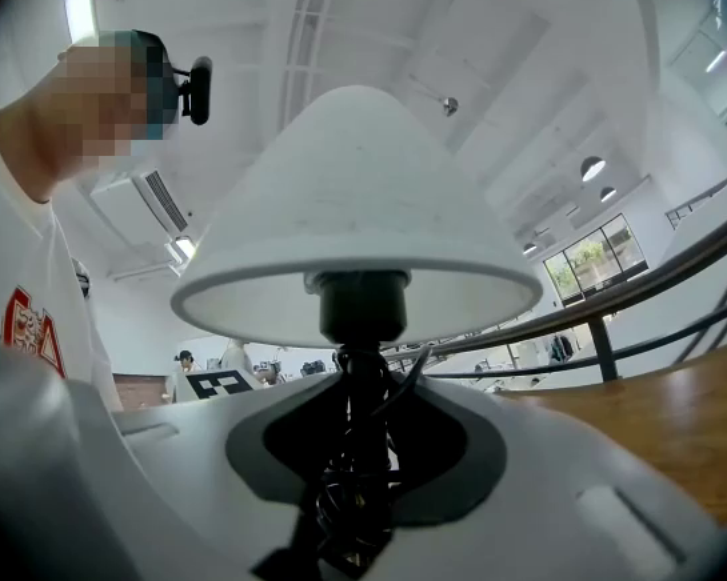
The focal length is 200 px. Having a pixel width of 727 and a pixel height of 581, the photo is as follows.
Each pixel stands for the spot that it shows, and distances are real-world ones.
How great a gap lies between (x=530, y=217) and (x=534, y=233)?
52.7 centimetres

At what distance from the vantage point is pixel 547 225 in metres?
4.032

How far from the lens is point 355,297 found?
100mm

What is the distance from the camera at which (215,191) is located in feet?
6.981

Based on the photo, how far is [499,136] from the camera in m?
2.327

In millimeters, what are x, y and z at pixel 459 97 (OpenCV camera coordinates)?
(1236, -2530, 1809)

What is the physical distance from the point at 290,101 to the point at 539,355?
7467mm

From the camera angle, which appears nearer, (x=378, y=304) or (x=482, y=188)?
(x=378, y=304)

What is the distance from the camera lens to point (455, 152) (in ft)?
8.726

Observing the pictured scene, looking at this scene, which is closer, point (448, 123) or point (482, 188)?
point (448, 123)

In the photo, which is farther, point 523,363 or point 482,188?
point 523,363

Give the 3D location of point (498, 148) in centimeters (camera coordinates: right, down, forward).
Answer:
(229.1, -242.0, 254.2)

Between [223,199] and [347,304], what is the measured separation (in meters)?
3.147

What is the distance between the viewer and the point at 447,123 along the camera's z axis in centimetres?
216.6

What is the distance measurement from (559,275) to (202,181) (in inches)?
328.64

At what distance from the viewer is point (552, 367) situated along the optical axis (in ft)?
2.111

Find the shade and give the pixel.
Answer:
[352, 211]

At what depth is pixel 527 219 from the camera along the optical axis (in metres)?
4.391
